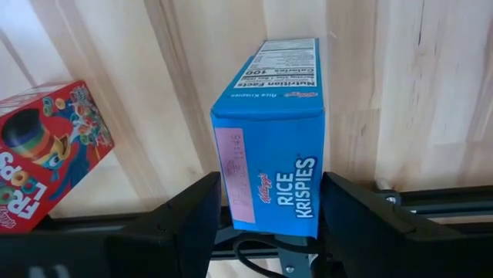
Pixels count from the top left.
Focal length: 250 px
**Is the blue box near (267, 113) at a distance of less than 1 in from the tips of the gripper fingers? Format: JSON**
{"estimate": false}

